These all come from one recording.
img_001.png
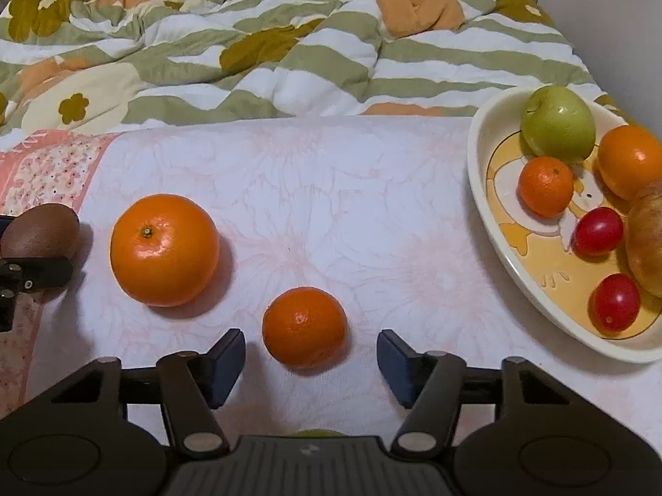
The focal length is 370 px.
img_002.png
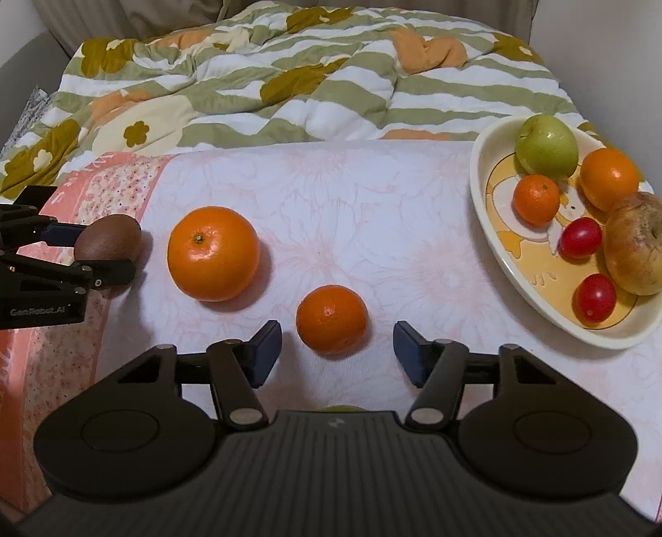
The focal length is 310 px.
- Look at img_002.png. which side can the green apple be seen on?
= right
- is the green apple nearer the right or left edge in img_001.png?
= right
